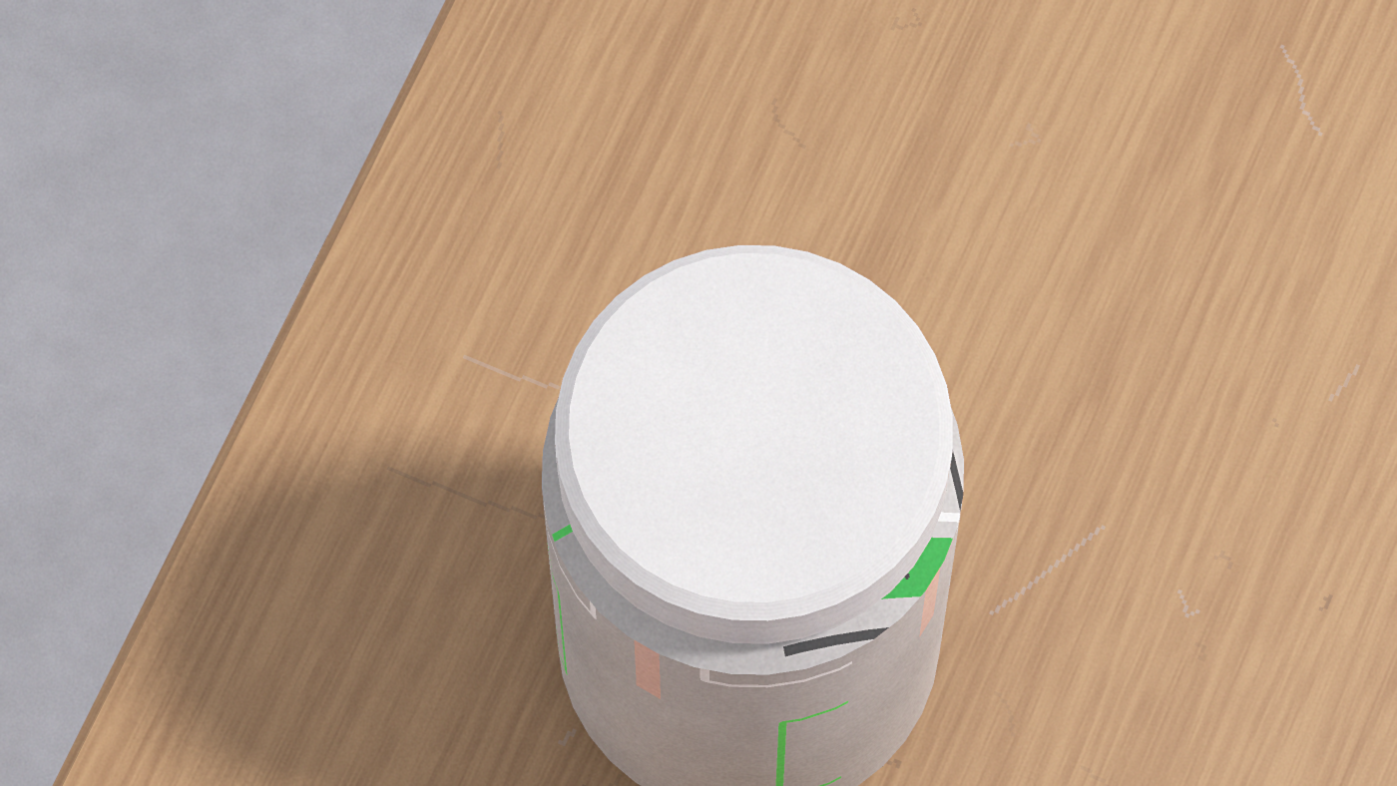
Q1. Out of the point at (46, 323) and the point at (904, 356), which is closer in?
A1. point at (904, 356)

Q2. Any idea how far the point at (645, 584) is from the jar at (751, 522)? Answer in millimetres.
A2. 17

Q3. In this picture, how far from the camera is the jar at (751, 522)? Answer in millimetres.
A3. 680

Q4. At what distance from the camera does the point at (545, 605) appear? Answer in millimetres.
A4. 785

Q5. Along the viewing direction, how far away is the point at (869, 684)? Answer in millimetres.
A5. 716

